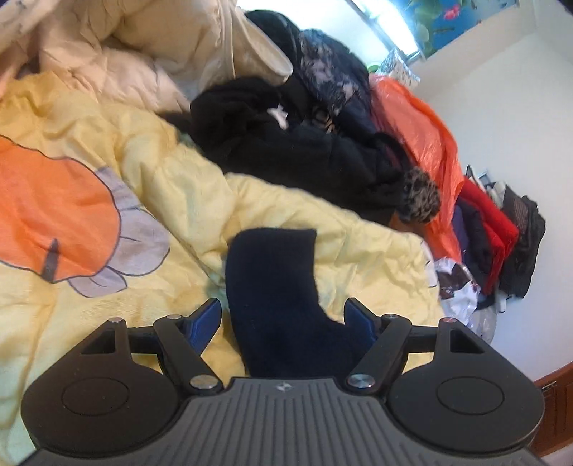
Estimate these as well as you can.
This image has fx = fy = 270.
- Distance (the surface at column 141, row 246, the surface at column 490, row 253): 1.494 m
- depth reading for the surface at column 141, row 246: 0.131 m
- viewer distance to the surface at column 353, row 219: 0.266 m
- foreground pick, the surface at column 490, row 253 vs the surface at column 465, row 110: The surface at column 490, row 253
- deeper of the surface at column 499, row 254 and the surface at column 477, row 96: The surface at column 477, row 96
